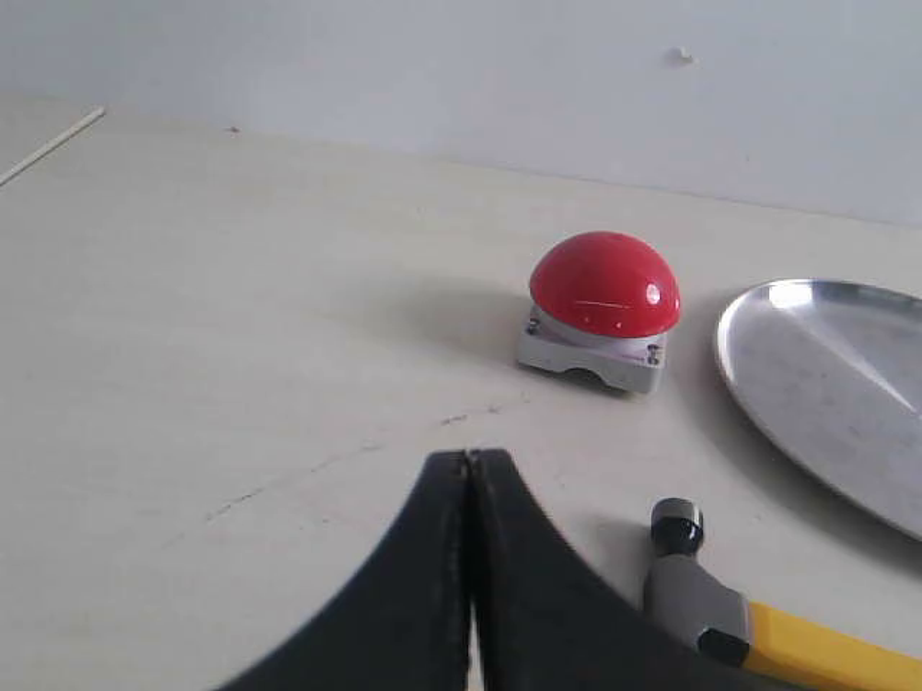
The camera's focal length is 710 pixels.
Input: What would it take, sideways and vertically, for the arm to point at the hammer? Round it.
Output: Right 10cm, down 13cm
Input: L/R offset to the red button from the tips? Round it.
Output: Right 8cm
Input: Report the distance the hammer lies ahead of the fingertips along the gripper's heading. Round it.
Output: 12cm
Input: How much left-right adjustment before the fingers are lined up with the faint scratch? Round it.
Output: Left 5cm
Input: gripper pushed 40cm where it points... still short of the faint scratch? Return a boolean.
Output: False
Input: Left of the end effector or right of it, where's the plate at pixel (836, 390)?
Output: Right
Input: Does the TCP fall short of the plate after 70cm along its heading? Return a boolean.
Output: False
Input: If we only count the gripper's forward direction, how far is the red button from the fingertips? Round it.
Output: 28cm
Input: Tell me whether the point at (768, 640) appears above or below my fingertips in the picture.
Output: Below
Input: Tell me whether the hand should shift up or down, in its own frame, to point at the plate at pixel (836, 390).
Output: Down
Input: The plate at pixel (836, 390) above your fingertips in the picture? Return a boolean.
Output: True
